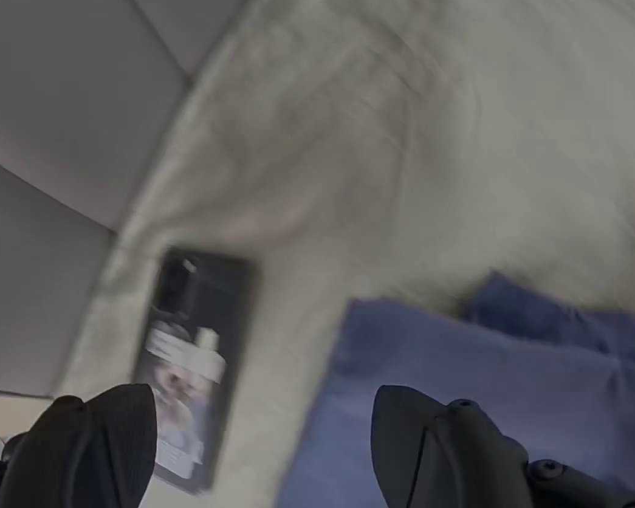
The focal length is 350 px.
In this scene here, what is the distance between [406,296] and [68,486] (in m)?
0.18

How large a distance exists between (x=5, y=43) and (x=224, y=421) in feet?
0.90

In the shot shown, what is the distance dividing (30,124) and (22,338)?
15.6 cm

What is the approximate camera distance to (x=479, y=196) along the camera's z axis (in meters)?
0.20

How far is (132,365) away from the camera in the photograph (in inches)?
8.56

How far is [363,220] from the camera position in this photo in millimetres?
216

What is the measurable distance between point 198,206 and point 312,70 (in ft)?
0.49

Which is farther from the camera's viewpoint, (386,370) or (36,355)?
(36,355)

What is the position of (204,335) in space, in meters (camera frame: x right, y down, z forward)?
(-0.071, 0.053, 0.210)

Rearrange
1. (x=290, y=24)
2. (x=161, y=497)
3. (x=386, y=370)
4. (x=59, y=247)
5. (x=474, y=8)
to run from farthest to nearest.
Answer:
(x=290, y=24) → (x=474, y=8) → (x=59, y=247) → (x=161, y=497) → (x=386, y=370)

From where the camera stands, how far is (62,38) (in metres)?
0.15

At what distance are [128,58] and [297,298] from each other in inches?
8.71

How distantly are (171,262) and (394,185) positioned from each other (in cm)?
16.4

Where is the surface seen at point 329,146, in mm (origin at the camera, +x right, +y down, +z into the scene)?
(10, -76, 238)

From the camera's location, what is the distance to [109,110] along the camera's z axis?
0.693ft

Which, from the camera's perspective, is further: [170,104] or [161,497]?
[170,104]

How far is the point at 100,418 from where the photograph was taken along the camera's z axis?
2.80 inches

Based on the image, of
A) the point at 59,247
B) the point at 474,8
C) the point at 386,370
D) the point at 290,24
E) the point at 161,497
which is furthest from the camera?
the point at 290,24

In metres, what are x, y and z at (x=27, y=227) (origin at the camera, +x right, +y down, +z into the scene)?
(-0.194, -0.016, 0.176)

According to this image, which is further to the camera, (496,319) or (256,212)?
(256,212)

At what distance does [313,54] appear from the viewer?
0.27 m

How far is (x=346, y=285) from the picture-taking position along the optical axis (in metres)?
0.21

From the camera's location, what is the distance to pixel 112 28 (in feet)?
0.61
